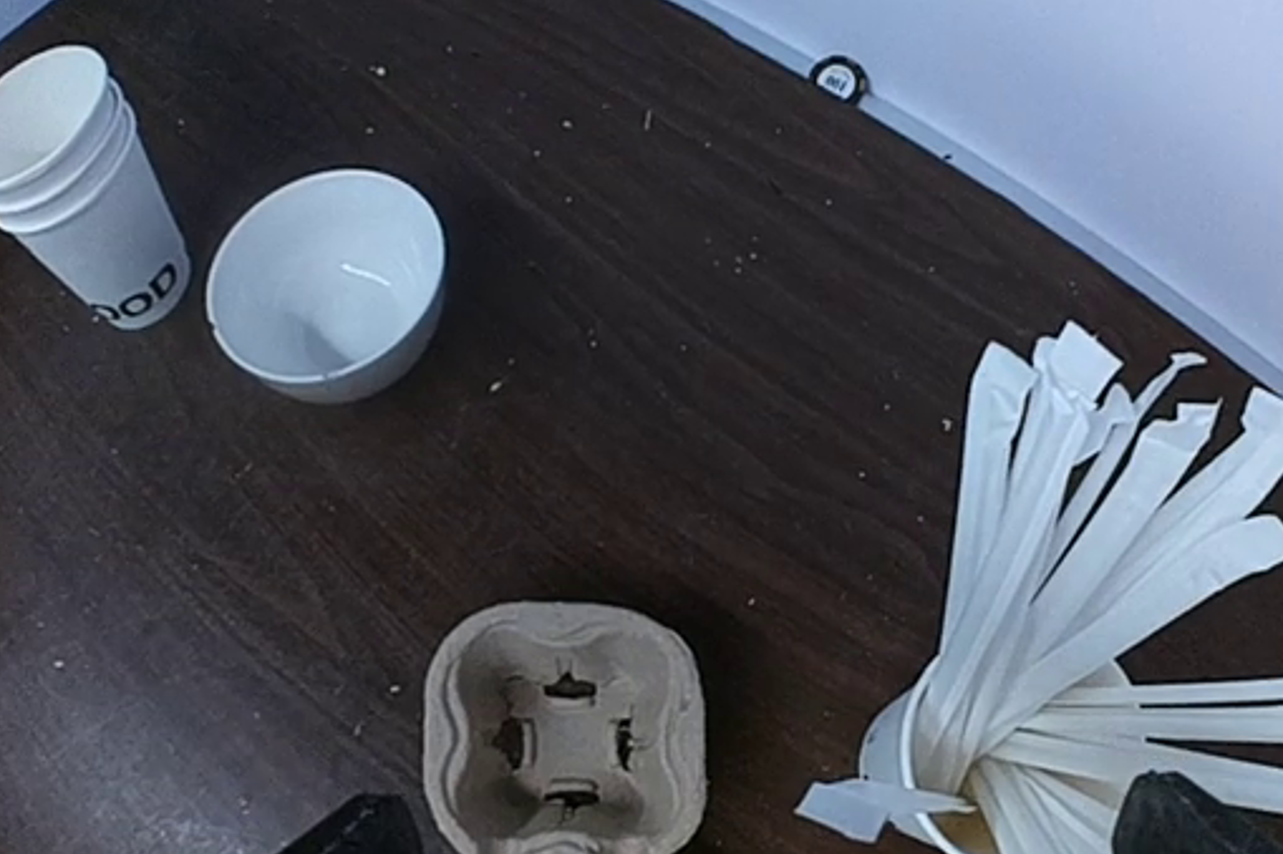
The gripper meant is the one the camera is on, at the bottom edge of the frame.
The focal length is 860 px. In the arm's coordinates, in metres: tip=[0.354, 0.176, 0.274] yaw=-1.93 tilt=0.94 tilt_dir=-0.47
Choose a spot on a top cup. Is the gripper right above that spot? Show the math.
Top cup: pixel (51, 104)
Going straight down, the gripper lands at: (684, 837)
Offset right in the picture ≈ -0.322 m
Offset up in the picture ≈ 0.270 m
Picture right, in the arm's axes = (cos(yaw), sin(yaw)) = (cos(-1.93), sin(-1.93)) = (-0.352, -0.936)
Picture up, in the arm's axes = (-sin(yaw), cos(yaw)) = (0.936, -0.352)
Move = offset right · picture right + offset up · picture up = -0.322 · (-0.352, -0.936) + 0.270 · (0.936, -0.352) = (0.366, 0.206) m
New position = tip + move = (0.354, 0.176) + (0.366, 0.206) = (0.720, 0.382) m
Length of the move = √(0.366² + 0.206²) = 0.420 m
Lined up (within 0.02 m)? 0.420 ≥ 0.02, so no
